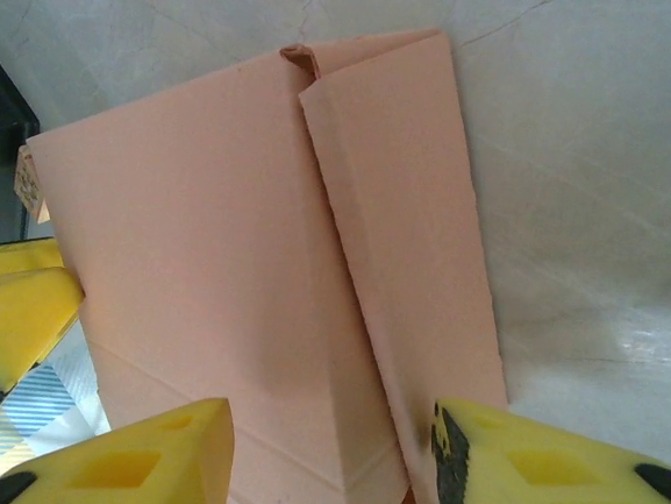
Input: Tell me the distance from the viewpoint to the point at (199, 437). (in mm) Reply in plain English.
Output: Roughly 74 mm.
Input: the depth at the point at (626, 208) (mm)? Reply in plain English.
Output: The depth is 88 mm.
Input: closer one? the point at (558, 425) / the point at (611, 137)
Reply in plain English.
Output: It's the point at (611, 137).
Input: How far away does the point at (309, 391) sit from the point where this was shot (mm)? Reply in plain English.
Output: It's about 88 mm away.
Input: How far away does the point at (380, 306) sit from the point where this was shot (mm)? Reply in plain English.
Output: Its depth is about 82 mm.
